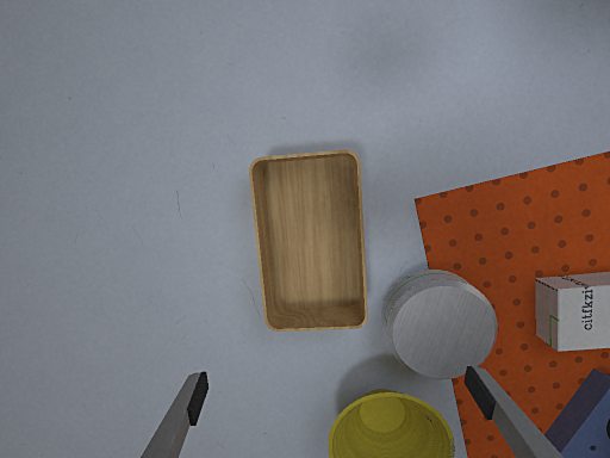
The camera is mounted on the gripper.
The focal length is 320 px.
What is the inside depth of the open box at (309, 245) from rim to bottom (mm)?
40 millimeters.

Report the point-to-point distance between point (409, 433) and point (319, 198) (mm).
228 millimeters.

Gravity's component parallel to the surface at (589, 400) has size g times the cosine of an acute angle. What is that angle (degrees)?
0 deg.

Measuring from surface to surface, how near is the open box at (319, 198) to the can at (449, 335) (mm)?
17 millimeters.

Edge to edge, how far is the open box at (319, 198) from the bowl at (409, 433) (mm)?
55 millimeters.

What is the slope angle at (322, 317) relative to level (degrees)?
90 deg.

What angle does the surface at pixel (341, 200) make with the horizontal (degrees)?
0 deg.

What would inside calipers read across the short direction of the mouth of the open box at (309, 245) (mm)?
77 millimeters.

